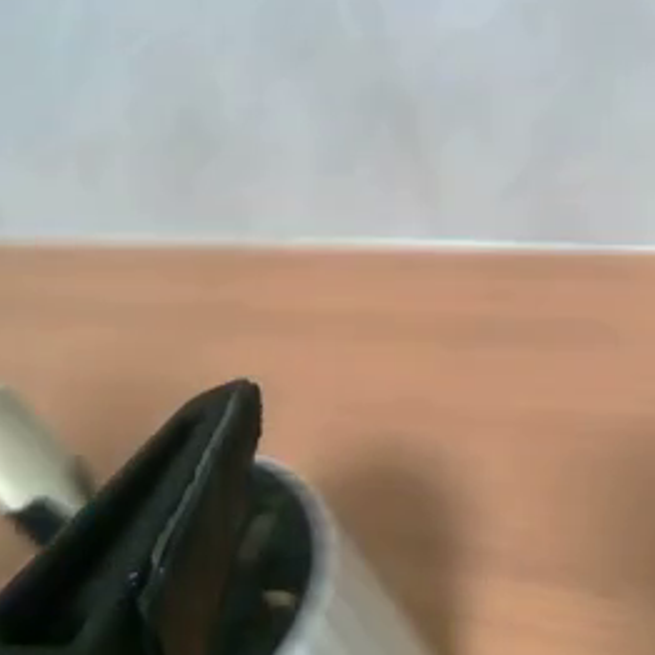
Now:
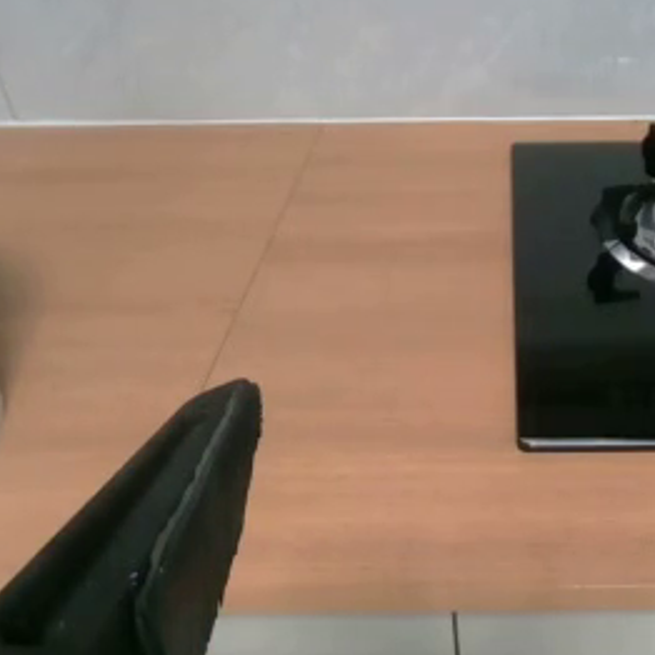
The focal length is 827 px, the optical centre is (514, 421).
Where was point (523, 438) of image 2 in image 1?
out of view
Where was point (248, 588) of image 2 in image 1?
out of view
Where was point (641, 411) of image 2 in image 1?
out of view
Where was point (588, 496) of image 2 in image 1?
out of view
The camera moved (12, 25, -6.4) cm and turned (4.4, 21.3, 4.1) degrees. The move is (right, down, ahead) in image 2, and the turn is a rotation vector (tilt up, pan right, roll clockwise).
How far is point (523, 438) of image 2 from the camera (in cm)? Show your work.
Same point in image 1: out of view, so can't triangulate
Depth ≈ 47.0 cm
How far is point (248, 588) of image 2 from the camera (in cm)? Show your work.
Same point in image 1: out of view, so can't triangulate
Depth ≈ 39.7 cm
